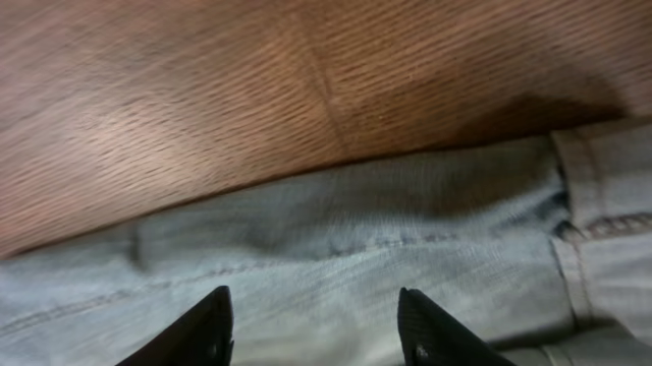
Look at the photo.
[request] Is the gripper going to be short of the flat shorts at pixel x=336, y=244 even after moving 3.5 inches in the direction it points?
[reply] no
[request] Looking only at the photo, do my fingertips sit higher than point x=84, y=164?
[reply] no
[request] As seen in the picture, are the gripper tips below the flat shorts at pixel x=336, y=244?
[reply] yes
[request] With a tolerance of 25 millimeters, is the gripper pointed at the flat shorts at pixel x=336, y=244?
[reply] yes
